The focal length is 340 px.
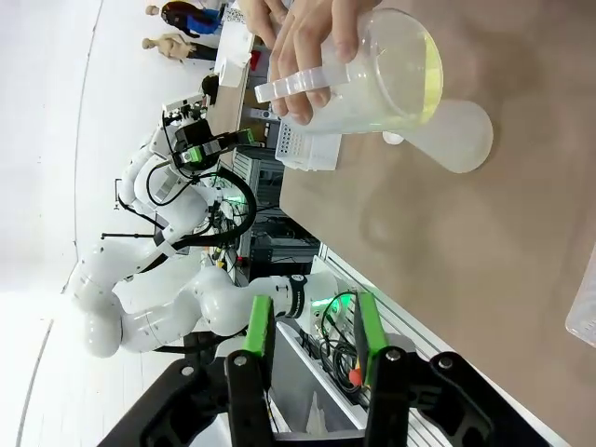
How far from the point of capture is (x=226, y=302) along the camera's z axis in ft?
2.56

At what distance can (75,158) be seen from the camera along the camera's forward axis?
3.39m

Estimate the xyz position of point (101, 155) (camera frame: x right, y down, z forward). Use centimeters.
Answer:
(-241.7, -87.5, 354.2)

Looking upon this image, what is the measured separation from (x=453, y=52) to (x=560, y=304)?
39.8cm

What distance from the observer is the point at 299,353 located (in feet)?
3.44

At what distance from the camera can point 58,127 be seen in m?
3.15

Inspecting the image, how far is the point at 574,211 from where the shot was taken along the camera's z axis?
0.943ft

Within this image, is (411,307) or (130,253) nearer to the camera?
(411,307)

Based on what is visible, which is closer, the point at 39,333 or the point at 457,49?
the point at 457,49

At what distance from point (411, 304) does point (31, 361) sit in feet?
10.85

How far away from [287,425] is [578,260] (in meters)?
1.14

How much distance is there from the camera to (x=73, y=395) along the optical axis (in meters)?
2.10

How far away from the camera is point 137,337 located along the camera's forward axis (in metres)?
0.76

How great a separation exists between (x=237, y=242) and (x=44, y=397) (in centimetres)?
214.4

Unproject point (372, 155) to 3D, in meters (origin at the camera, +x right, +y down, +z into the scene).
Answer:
(0.143, -0.142, 0.636)

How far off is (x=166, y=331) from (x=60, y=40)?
4.02 m

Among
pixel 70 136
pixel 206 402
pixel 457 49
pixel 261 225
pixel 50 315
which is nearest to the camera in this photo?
pixel 206 402

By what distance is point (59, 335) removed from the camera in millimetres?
2664

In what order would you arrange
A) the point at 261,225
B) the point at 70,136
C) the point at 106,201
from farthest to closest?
the point at 106,201
the point at 70,136
the point at 261,225

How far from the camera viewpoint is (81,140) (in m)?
3.36

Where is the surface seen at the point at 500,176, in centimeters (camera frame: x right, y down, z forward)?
(26.3, -6.7, 38.3)

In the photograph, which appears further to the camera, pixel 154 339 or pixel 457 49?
pixel 154 339

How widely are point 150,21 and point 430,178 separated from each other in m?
4.17
